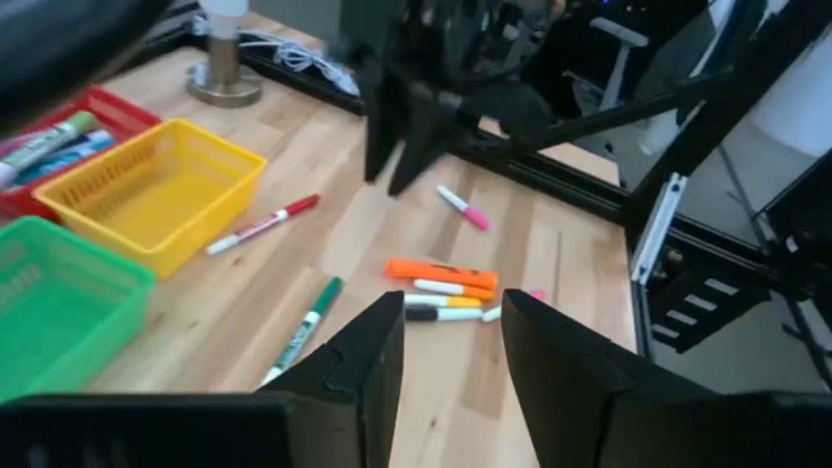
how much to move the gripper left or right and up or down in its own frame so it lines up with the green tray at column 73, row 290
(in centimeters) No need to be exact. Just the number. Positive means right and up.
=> [-29, -10]
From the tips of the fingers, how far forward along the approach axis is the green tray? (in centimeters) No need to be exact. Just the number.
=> 21
